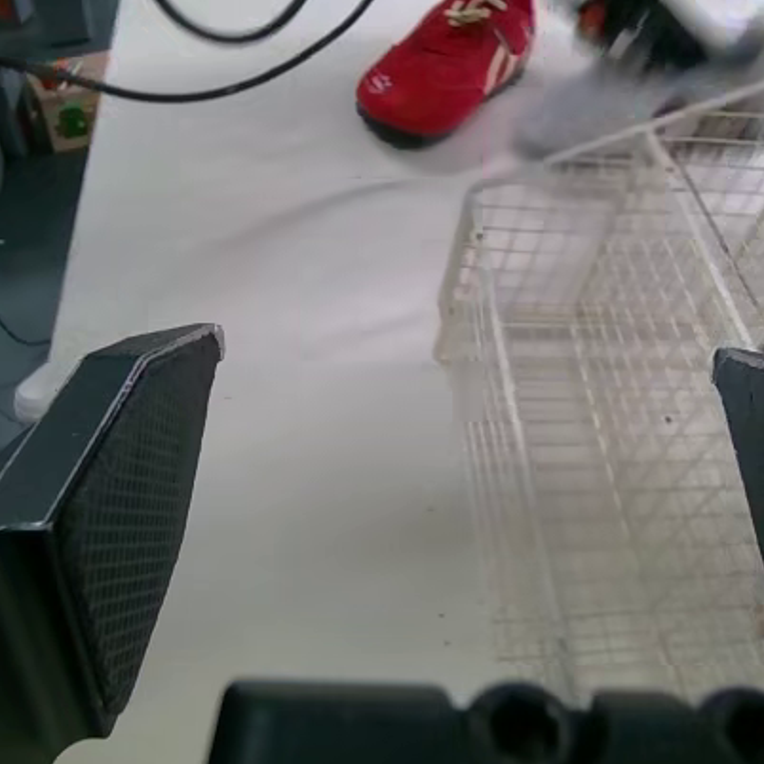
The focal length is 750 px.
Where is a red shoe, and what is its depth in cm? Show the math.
Location: (462, 56)
Endpoints: (422, 20), (487, 99)
Span in pixels = √((487 − 422)² + (99 − 20)²) = 102 px
Real span ≈ 6.5 cm
Depth = focal length × real span ÷ span in pixels = 750 × 6.5 ÷ 102 = 47.8 cm
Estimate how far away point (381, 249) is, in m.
0.41
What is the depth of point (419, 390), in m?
0.35
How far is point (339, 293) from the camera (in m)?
0.39
